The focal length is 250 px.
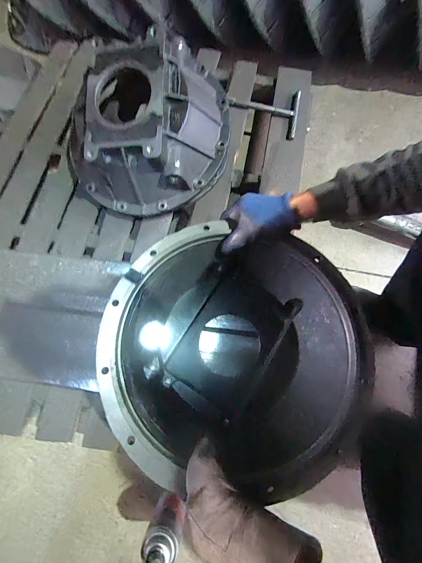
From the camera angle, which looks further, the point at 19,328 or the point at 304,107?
the point at 304,107

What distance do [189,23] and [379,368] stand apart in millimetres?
1127

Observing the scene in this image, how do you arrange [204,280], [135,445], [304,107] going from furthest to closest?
[304,107]
[204,280]
[135,445]

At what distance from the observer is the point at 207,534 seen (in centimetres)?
27.4

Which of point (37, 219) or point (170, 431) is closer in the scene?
point (170, 431)

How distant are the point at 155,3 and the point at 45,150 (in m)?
0.54

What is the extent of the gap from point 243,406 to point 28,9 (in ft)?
4.42

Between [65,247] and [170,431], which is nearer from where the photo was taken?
[170,431]

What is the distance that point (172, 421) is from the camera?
379 millimetres

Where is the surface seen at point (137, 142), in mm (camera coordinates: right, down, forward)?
(-140, -263, 472)

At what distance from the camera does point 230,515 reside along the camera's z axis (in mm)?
276

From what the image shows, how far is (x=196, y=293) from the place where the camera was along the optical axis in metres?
0.48

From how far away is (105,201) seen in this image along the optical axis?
591 millimetres

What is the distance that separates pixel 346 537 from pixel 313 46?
4.095ft

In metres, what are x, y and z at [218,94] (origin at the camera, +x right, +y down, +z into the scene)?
(0.018, -0.434, 0.578)

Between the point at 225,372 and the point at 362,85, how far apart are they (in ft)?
3.27

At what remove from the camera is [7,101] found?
0.73 metres

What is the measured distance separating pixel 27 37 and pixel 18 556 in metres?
1.49

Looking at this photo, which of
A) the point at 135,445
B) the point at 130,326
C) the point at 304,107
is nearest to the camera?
the point at 135,445

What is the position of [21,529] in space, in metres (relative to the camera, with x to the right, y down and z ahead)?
(-0.390, 0.511, 0.513)

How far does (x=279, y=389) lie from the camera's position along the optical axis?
43.6 centimetres

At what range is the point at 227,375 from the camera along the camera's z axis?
460mm

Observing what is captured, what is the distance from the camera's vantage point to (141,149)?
476 millimetres
